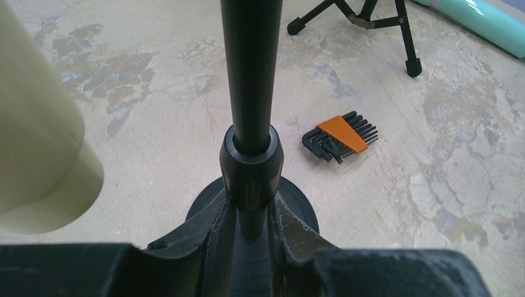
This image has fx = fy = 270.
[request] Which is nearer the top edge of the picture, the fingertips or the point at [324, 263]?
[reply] the fingertips
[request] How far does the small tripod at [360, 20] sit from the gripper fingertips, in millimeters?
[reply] 296
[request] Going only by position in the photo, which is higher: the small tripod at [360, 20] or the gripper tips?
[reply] the small tripod at [360, 20]
